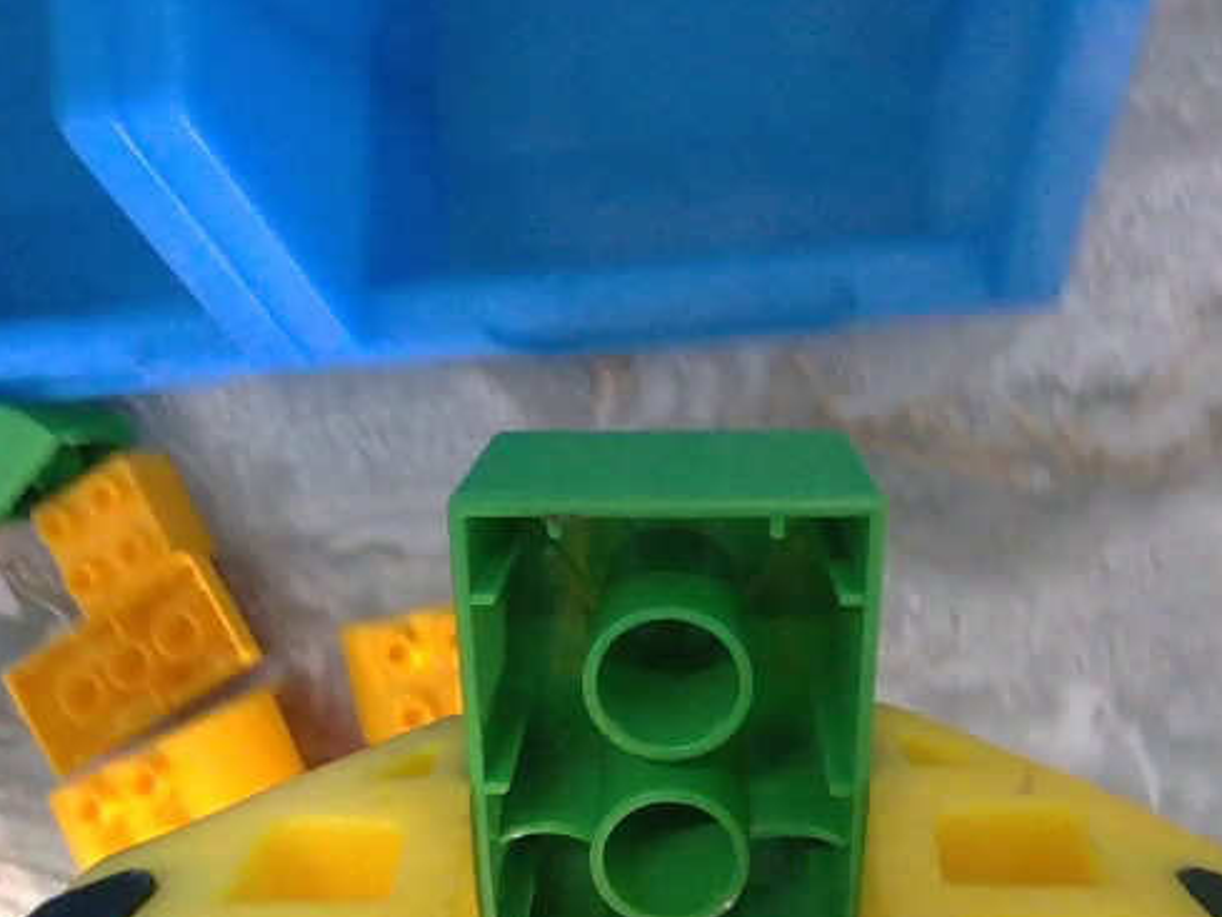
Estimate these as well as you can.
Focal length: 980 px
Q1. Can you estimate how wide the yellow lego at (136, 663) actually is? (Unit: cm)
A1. 3.2cm

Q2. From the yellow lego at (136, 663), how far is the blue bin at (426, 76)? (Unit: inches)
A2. 6.7in

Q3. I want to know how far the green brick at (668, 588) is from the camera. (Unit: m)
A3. 0.072m

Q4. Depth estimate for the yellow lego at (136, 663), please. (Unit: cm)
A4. 25.1cm

